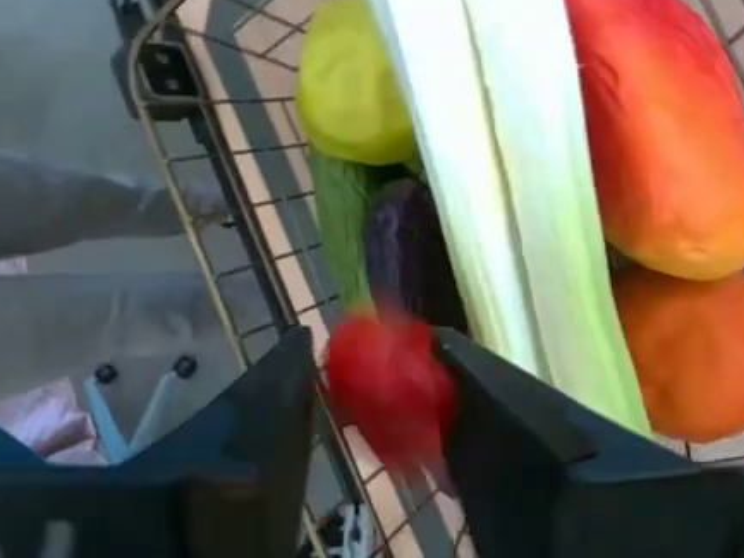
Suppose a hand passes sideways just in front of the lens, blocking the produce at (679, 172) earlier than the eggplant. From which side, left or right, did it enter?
right
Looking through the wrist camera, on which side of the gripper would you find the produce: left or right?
right
